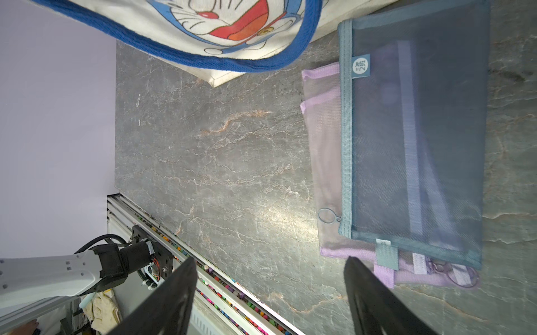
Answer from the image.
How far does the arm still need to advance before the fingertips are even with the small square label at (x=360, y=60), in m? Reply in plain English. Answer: Measured along the approach axis, the fingertips are short of the small square label at (x=360, y=60) by 0.164 meters.
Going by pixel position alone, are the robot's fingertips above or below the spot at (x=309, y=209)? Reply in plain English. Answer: The robot's fingertips appear below the spot at (x=309, y=209) in the picture.
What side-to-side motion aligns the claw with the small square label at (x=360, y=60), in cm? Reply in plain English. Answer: With respect to the gripper tips, the lateral displacement of the small square label at (x=360, y=60) is 9.6 centimeters right.
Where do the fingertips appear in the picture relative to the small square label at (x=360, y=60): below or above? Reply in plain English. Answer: The fingertips appear below the small square label at (x=360, y=60) in the picture.
